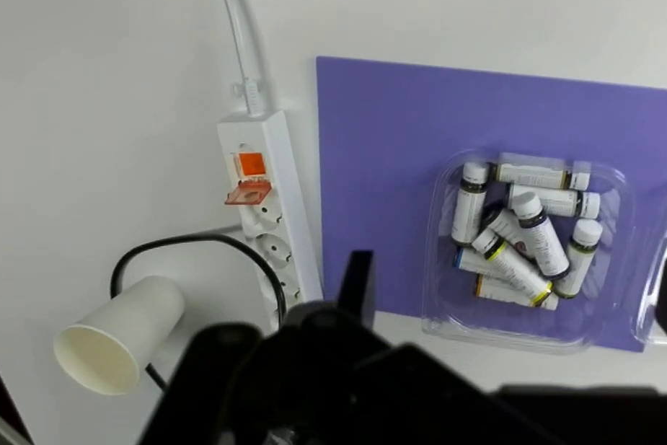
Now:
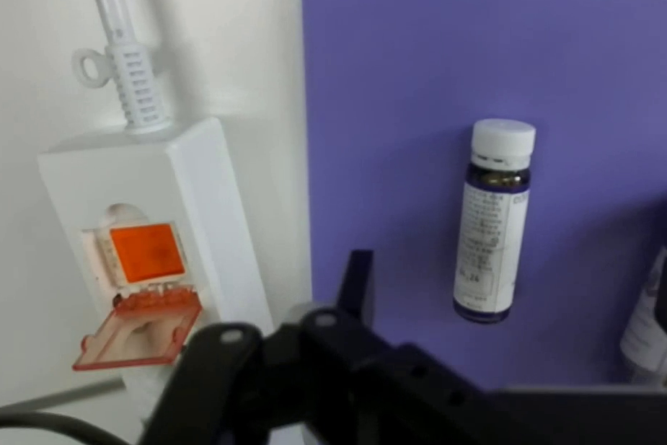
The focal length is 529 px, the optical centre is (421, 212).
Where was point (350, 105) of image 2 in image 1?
[336, 109]
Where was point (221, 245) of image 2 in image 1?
[281, 164]
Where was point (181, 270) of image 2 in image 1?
[264, 172]
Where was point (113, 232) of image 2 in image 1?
[240, 154]
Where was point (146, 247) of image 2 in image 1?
[251, 162]
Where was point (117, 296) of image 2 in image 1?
[240, 181]
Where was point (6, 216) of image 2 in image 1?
[196, 146]
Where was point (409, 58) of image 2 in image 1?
[360, 90]
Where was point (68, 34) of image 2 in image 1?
[227, 74]
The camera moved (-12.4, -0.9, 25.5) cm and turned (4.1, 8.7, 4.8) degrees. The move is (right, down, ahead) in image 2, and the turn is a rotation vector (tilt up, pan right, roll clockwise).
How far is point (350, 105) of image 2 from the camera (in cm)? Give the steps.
Match in image 1: (336, 109)
Lens distortion: small
Corrected for the turn = (336, 109) rotated by (-4.1, -8.7, -4.8) degrees = (245, 156)
Shift in x = 245 - 350 = -105 px
Pixels from centre = 245 - 421 = -176 px
Depth = (focal length × move right - pixels from centre × move ahead) / shift = (529 × (-12.4) - (-176) × 25.5) / (-105) = (-6559.6 - (-4488)) / (-105) = -2071.6 / (-105) = 19.7 cm
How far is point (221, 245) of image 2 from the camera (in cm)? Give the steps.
Match in image 1: (281, 164)
Lens distortion: small
Corrected for the turn = (281, 164) rotated by (-4.1, -8.7, -4.8) degrees = (189, 216)
Shift in x = 189 - 221 = -32 px
Pixels from centre = 189 - 421 = -232 px
Depth = (focal length × move right - pixels from centre × move ahead) / shift = (529 × (-12.4) - (-232) × 25.5) / (-32) = (-6559.6 - (-5916)) / (-32) = -643.6 / (-32) = 20.1 cm
